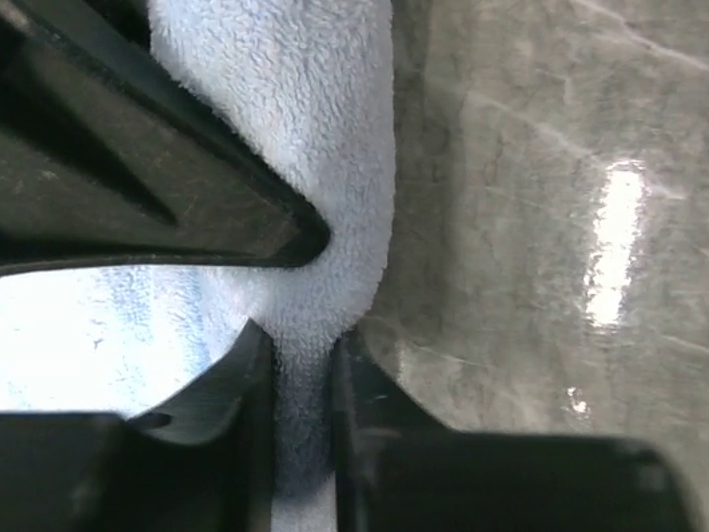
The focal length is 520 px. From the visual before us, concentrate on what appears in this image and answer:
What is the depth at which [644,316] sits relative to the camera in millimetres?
142

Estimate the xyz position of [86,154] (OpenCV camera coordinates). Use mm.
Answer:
(-54, -23, 103)

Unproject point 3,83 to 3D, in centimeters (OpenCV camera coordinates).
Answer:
(-6.5, -3.4, 9.3)

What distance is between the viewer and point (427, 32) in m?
0.13

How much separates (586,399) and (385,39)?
0.11 m

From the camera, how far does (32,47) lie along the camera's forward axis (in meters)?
0.09

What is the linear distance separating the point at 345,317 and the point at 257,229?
1.32 inches

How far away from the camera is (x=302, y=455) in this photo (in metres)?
0.12

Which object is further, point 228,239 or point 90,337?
point 90,337

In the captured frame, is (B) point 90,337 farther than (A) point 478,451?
Yes

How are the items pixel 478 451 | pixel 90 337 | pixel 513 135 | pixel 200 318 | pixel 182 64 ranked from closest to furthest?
pixel 478 451 < pixel 182 64 < pixel 513 135 < pixel 200 318 < pixel 90 337

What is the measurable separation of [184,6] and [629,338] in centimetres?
13.9

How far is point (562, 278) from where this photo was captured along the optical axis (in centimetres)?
14.5

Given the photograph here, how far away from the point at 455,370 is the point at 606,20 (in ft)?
0.33

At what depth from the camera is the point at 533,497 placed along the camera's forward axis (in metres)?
0.03

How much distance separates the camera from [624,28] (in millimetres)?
124

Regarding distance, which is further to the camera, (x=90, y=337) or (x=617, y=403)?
(x=90, y=337)

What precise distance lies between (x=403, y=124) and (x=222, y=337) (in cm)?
7.8

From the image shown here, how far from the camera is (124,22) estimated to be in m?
0.12

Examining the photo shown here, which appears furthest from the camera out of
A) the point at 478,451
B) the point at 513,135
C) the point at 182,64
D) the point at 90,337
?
the point at 90,337

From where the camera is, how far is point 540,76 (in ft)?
0.43

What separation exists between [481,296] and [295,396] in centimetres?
6.1

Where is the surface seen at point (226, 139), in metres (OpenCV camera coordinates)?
(-0.027, -0.026, 0.107)
